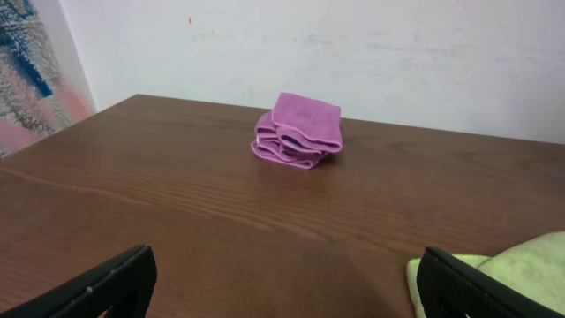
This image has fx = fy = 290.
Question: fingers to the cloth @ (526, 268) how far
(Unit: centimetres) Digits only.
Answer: 29.0

